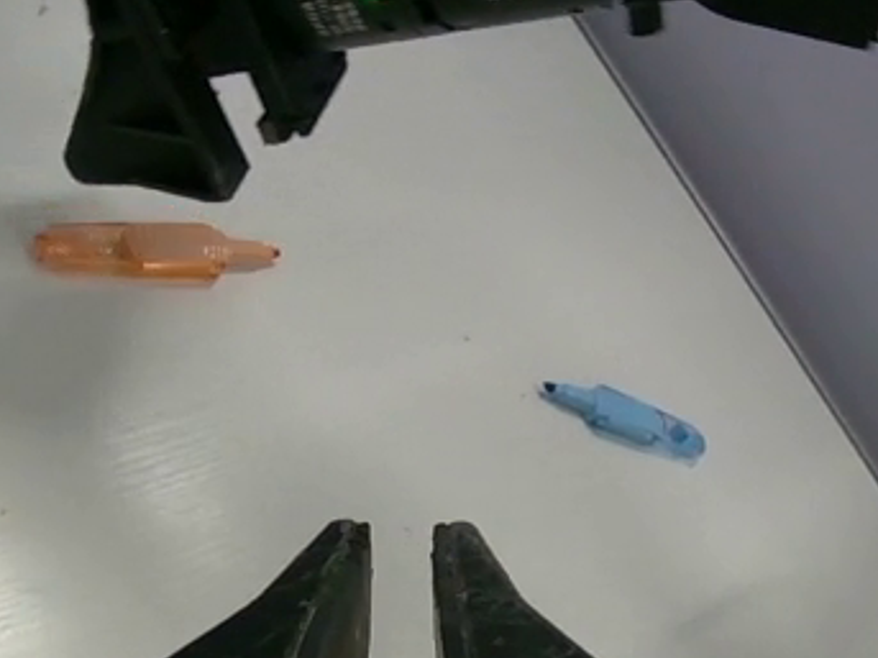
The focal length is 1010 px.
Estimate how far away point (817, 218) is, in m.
0.76
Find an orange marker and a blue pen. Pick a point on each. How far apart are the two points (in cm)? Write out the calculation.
Orange marker: pixel (113, 249), depth ≈ 43.2 cm
Blue pen: pixel (620, 416), depth ≈ 56.3 cm
Difference across the image ≈ 25.3 cm
Depth difference = 56.3 - 43.2 = 13.1 cm
Total distance = √(difference across the image² + depth difference²) = √(25.3² + 13.1²) = 28.5 cm
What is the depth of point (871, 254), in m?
0.74
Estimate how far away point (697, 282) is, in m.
0.70
